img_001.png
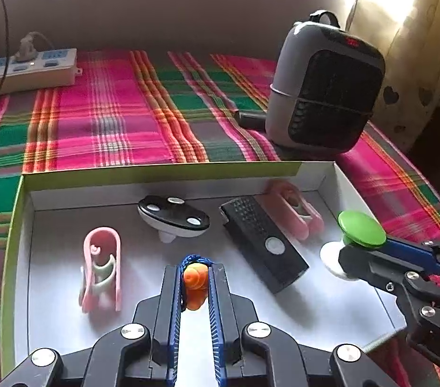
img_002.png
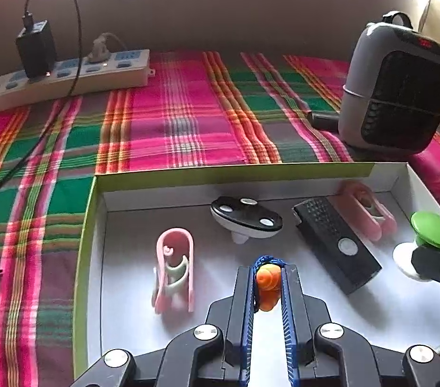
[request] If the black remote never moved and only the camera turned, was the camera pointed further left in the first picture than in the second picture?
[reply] No
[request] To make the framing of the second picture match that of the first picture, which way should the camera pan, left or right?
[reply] Right
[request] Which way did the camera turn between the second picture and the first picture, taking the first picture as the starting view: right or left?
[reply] Left
